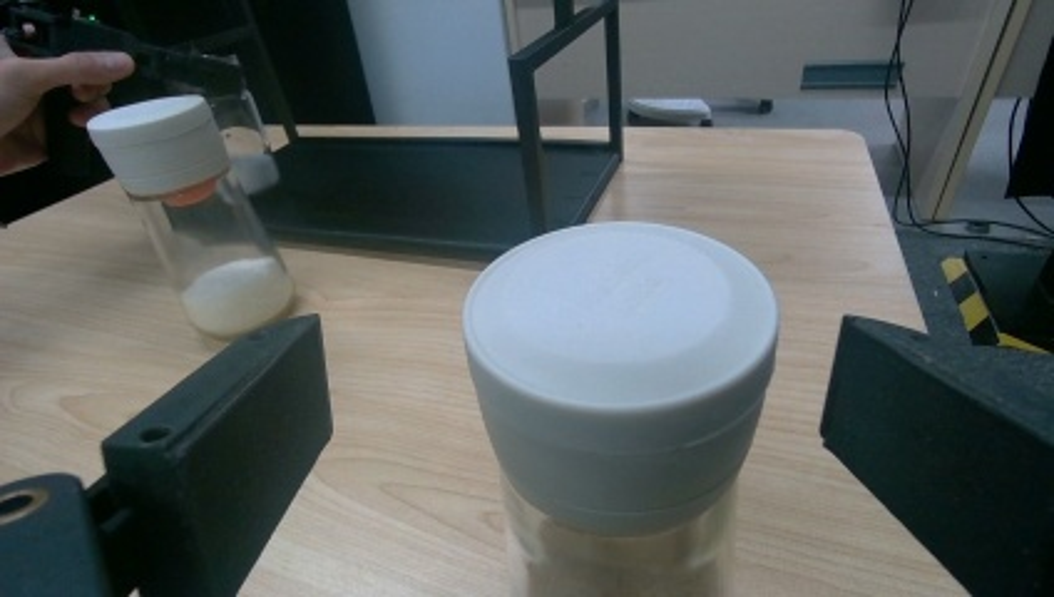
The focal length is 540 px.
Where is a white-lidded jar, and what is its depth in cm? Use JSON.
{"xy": [622, 374], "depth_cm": 8.8}
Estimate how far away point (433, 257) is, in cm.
41.3
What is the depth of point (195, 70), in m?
0.457
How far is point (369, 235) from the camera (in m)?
0.435
